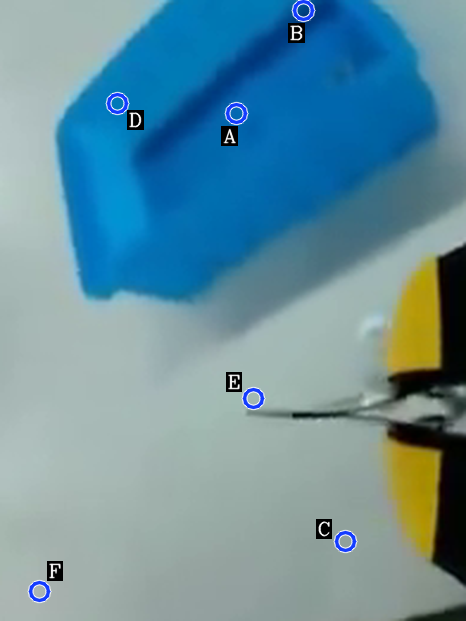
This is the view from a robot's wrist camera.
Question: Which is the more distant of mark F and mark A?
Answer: mark F

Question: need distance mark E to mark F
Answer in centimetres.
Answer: 23.4

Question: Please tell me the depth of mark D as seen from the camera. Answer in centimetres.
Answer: 26.0

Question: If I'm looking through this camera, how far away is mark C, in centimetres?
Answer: 17.9

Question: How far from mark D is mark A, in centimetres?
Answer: 6.6

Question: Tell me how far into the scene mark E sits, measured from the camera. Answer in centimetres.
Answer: 22.0

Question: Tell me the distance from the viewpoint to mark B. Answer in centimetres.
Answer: 22.6

